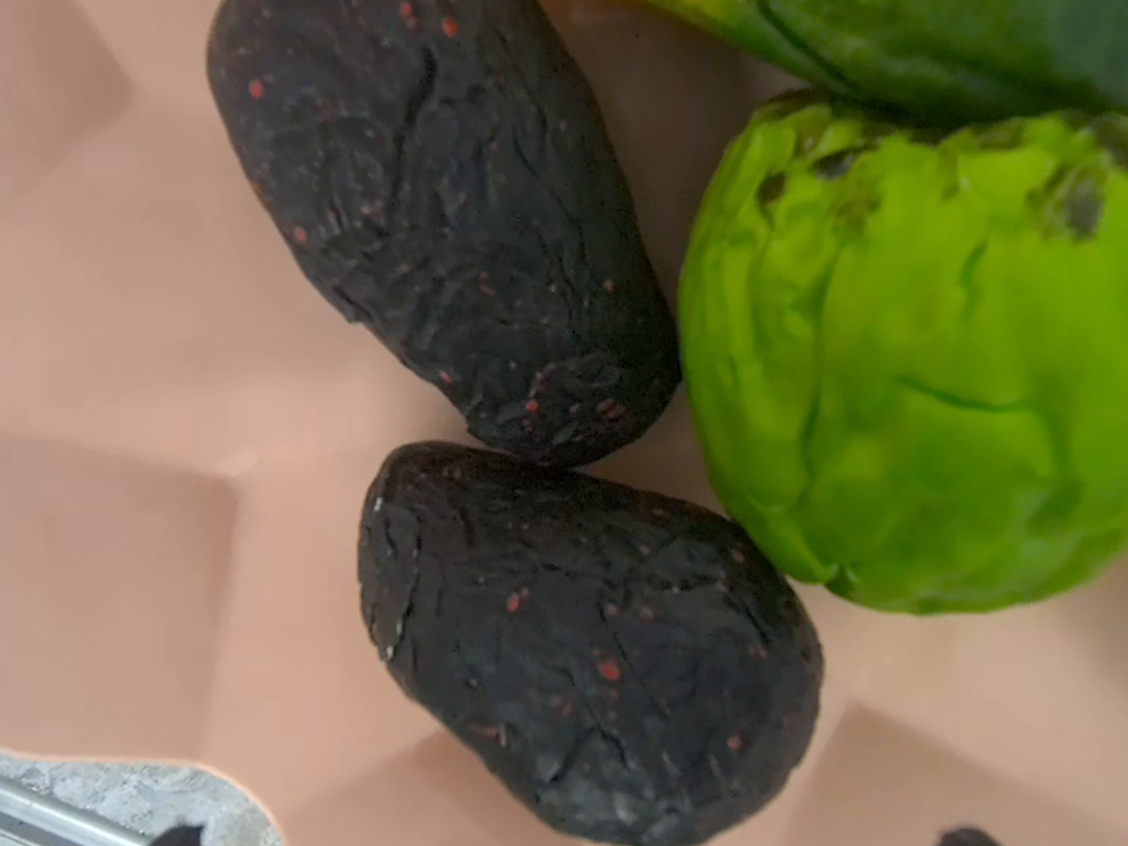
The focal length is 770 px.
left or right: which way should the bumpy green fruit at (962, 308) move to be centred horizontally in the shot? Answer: left
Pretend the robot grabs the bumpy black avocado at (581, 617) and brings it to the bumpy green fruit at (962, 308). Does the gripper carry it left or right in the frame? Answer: right
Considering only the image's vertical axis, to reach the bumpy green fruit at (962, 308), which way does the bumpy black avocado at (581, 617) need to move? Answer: up
